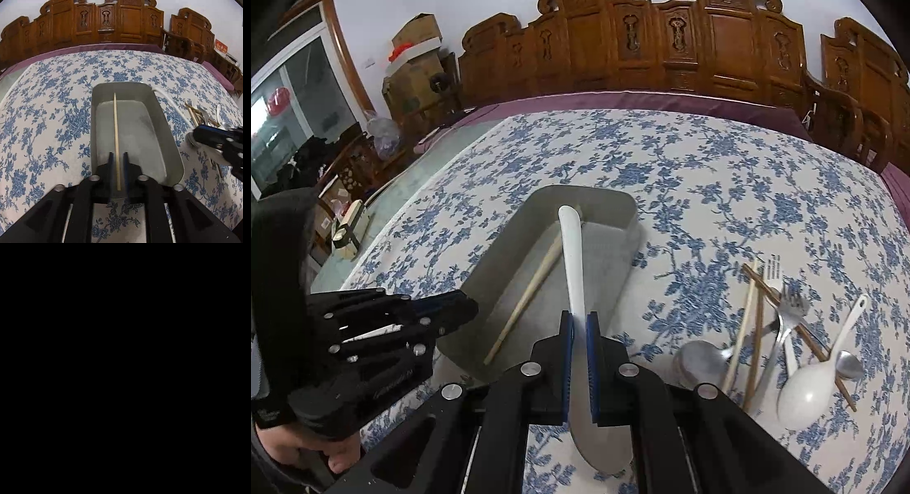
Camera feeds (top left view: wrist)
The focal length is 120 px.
Between the spot at pixel (175,85) and the matt grey metal tray at (171,149), what's the distance?

I'd say 259 mm.

Check whether the distance from the camera to the matt grey metal tray at (171,149) exceeds 100 mm.

Yes

I need to know which of the spot at pixel (52,146) and the spot at pixel (175,85) is farther from the camera.

The spot at pixel (175,85) is farther.

I'm trying to tell which is farther from the camera, the spot at pixel (38,133) or the spot at pixel (48,103).

That's the spot at pixel (48,103).

Need the farther of the spot at pixel (37,47) and the spot at pixel (37,189) from the camera.

Looks like the spot at pixel (37,47).

